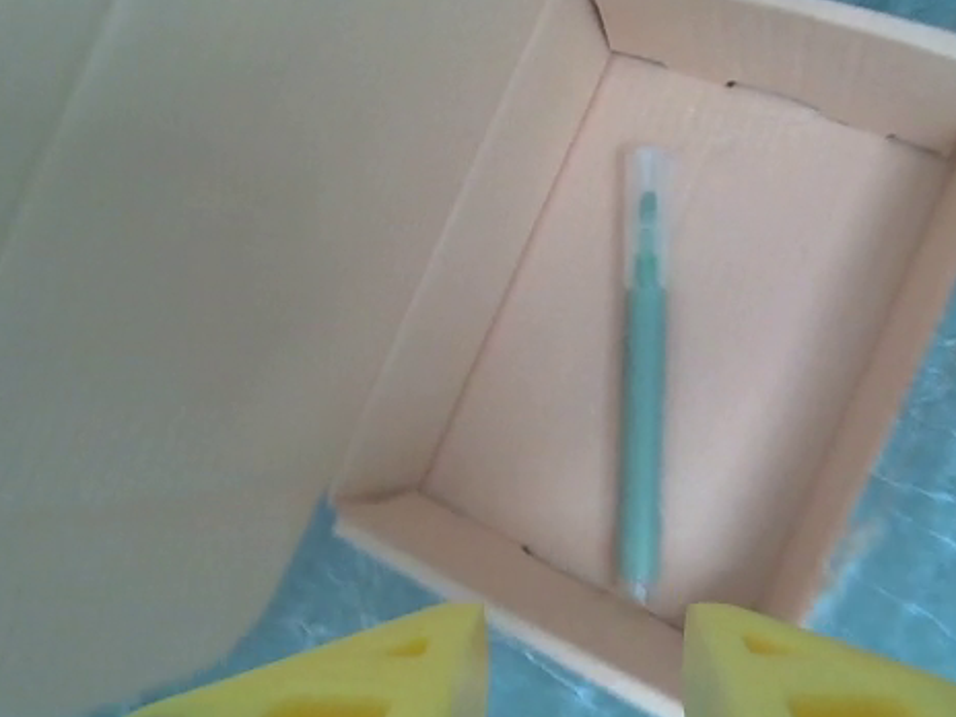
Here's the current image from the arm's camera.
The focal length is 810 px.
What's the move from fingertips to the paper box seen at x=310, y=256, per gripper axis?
Left: 2.1 inches, up: 0.8 inches, forward: 3.0 inches.
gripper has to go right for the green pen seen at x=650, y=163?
Yes.
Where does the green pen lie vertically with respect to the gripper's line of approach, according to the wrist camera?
Up: 0.7 inches.
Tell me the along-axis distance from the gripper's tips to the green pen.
6.3 inches.
